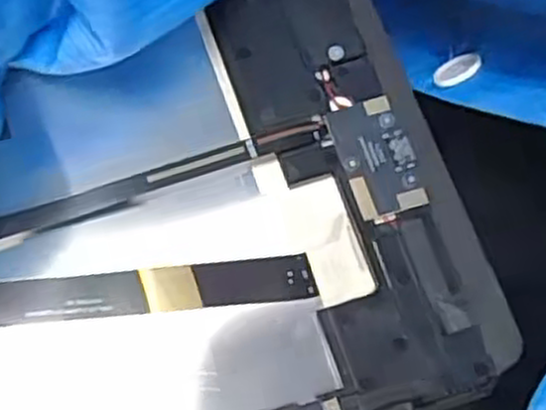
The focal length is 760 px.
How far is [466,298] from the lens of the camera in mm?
233

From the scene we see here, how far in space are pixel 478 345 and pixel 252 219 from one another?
0.246 feet

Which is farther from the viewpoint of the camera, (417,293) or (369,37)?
(369,37)

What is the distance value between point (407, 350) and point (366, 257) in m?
0.030

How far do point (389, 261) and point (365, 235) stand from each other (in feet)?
0.034

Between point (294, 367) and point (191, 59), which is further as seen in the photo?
point (191, 59)

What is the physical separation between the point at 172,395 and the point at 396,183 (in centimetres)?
9.3

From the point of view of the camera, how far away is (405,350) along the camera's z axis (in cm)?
22.4

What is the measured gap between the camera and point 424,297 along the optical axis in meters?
0.231

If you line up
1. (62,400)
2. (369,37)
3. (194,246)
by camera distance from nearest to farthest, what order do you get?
(62,400) < (194,246) < (369,37)

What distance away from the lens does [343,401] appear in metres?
0.217

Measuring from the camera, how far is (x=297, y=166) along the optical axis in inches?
9.37

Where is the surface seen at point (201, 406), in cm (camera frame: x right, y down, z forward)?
(-2.0, 5.7, 21.1)

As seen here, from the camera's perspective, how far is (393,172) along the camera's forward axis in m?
0.243

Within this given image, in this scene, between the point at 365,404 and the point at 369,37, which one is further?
the point at 369,37

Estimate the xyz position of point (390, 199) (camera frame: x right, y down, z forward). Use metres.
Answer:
(0.034, -0.001, 0.240)

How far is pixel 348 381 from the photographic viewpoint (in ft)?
0.718

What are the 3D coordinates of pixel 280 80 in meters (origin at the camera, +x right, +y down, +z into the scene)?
(0.001, -0.038, 0.247)

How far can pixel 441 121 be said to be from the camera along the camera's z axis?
0.342 meters

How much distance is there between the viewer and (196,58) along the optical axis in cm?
24.4

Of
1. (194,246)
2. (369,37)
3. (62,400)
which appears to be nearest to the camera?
(62,400)
